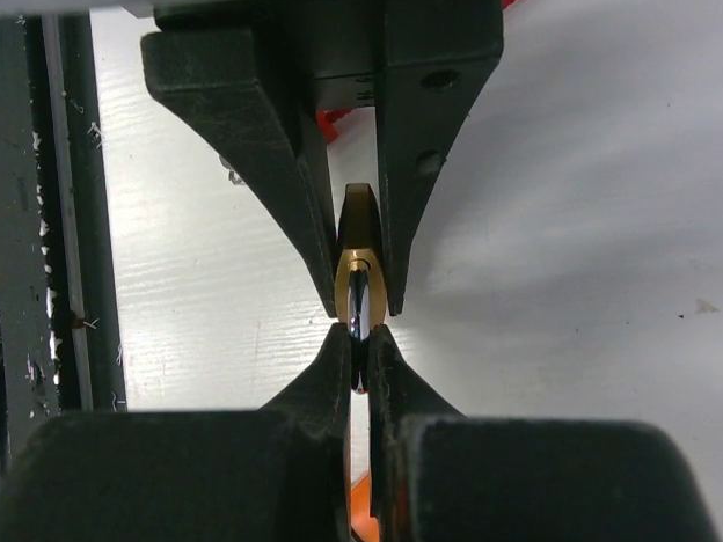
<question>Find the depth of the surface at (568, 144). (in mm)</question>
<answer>About 176 mm</answer>
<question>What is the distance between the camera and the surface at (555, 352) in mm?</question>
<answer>About 175 mm</answer>
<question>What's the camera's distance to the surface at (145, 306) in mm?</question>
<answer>About 234 mm</answer>
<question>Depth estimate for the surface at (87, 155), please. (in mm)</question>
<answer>About 259 mm</answer>
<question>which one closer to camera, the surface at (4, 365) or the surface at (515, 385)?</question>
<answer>The surface at (515, 385)</answer>
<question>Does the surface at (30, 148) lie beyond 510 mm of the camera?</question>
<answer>No</answer>
